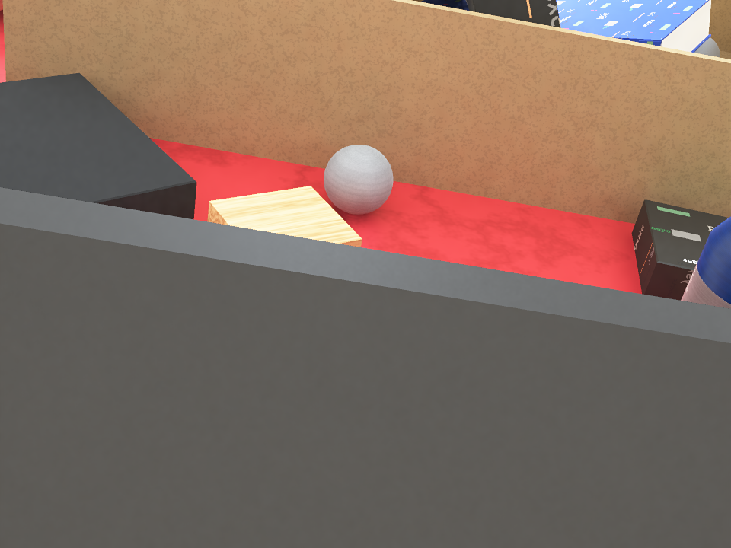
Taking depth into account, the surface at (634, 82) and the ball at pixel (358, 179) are 18.4 cm apart.
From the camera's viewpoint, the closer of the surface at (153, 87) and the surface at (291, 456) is the surface at (291, 456).
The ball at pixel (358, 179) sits 58.0 cm from the camera.
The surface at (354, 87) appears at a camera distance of 61.8 cm.
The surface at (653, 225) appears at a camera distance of 60.4 cm.
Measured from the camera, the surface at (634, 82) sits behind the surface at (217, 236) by 29.9 cm.
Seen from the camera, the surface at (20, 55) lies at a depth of 61.9 cm.
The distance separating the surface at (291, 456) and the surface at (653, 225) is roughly 34.6 cm.
